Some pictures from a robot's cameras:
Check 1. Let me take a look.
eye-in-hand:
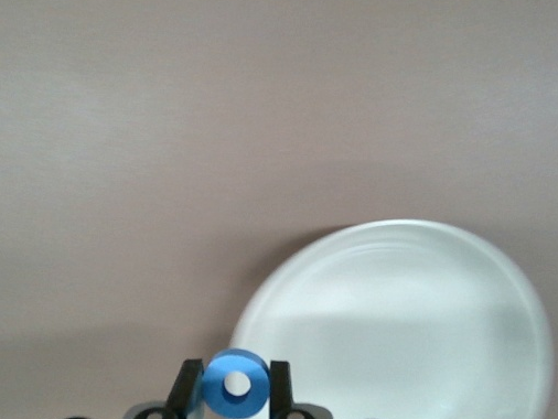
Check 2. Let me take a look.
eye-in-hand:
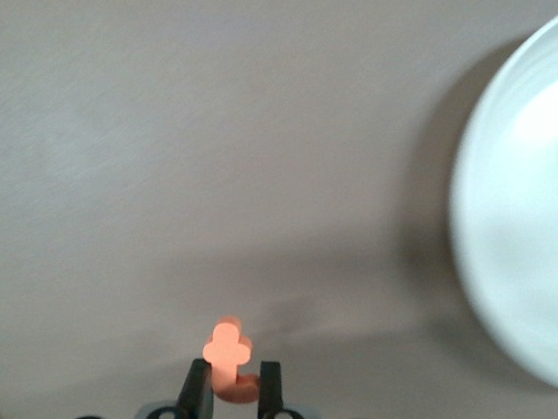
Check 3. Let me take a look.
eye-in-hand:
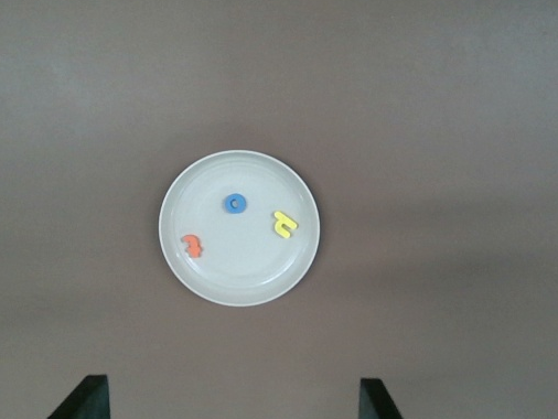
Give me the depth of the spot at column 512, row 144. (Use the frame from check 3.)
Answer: About 54.0 centimeters
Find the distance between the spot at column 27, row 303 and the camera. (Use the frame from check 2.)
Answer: About 20.5 centimeters
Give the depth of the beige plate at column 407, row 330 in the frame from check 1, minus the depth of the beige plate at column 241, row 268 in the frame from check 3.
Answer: -28.3 centimeters
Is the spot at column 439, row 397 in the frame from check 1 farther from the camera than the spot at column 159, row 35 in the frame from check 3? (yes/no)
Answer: No
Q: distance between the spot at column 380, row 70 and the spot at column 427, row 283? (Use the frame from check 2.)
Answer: About 11.2 centimeters
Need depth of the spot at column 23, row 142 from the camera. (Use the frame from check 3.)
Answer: About 52.4 centimeters
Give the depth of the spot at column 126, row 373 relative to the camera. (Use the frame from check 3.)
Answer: About 58.6 centimeters
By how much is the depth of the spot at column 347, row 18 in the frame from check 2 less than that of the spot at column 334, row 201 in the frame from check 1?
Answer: 5.0 centimeters
